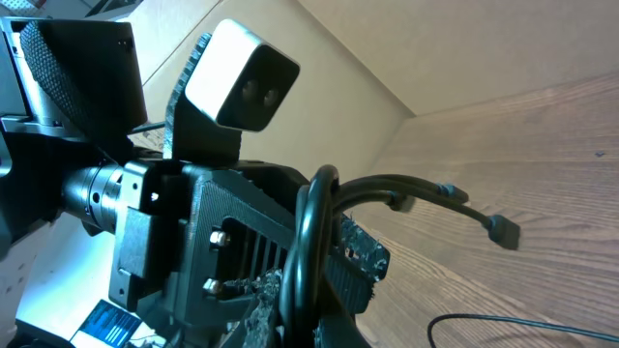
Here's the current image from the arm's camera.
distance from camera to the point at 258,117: 16 centimetres
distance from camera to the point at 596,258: 34 centimetres
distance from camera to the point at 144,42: 85 centimetres
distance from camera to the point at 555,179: 44 centimetres
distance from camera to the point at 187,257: 13 centimetres
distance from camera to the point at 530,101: 58 centimetres
